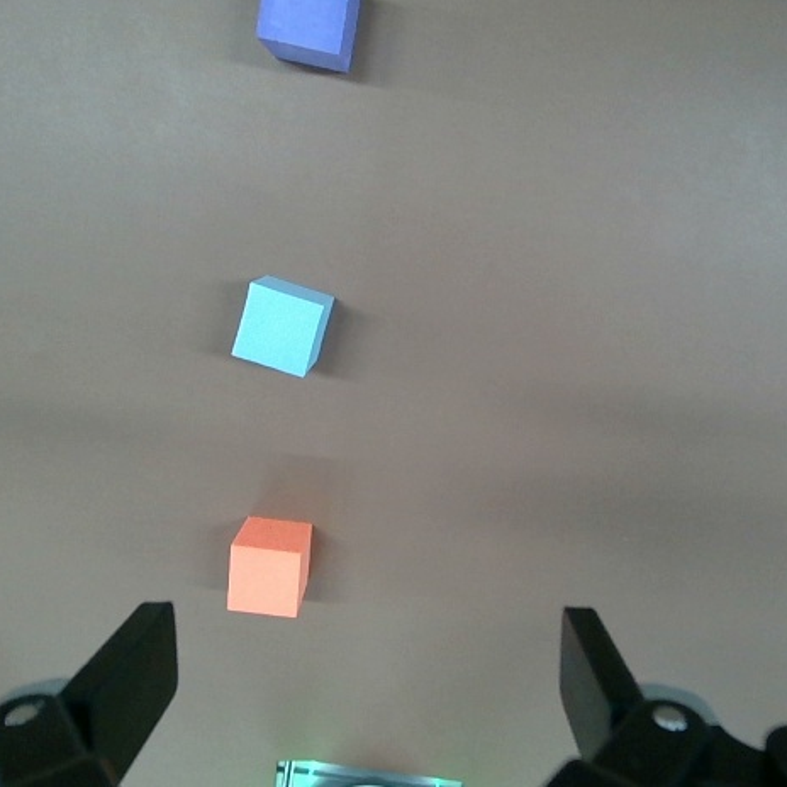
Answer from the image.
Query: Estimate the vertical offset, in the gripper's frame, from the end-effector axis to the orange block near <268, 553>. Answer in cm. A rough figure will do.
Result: Down 13 centimeters.
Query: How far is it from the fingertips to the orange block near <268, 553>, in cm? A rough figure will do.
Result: Roughly 42 centimeters.
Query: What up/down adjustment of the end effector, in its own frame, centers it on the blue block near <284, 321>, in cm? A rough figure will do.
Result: Up 7 centimeters.
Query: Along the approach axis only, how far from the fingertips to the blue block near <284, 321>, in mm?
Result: Roughly 350 millimeters.
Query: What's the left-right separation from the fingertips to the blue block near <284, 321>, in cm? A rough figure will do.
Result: Left 9 centimeters.
